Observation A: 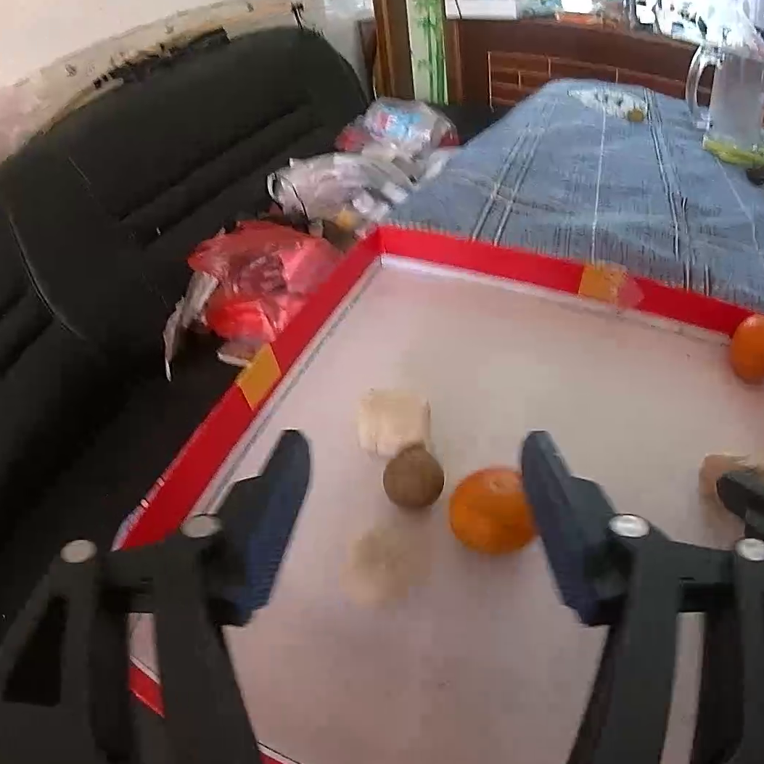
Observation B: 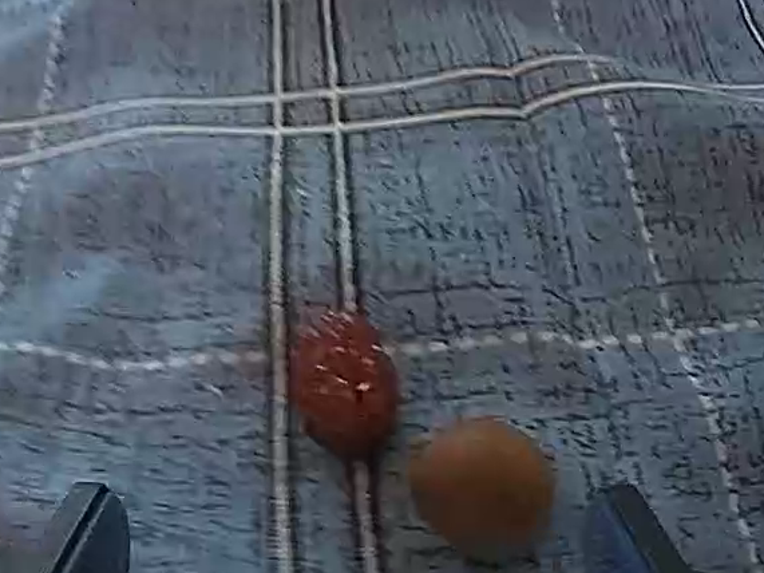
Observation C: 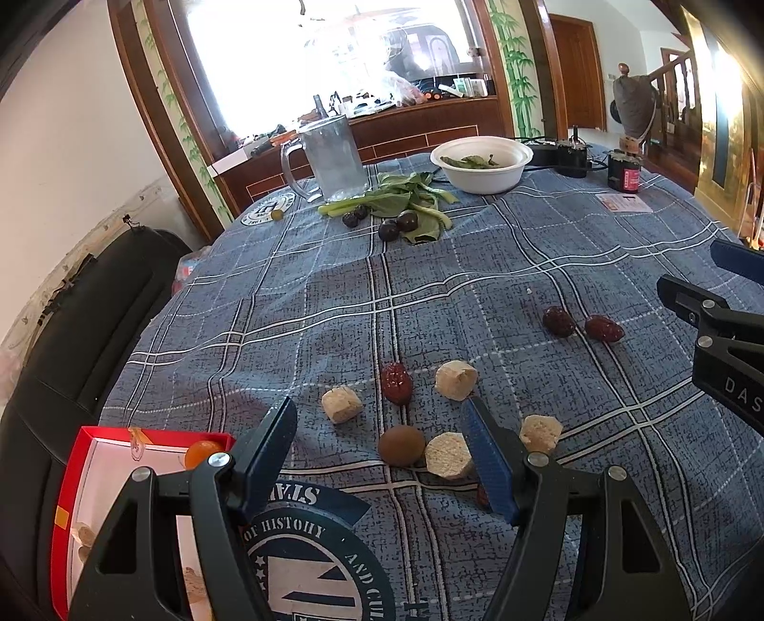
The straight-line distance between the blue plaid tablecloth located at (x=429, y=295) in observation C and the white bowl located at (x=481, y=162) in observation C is 0.25 m.
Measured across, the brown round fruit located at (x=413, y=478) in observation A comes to 0.02 m.
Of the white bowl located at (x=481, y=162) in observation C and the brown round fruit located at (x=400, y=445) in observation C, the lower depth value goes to the brown round fruit.
